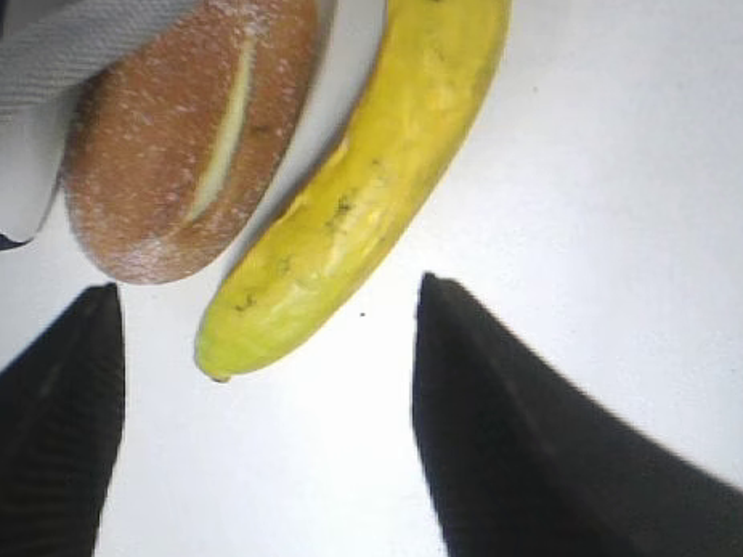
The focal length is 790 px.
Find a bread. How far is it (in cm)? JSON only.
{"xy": [182, 130], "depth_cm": 25.2}
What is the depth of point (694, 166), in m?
0.268
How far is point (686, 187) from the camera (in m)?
0.270
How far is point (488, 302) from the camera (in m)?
0.297
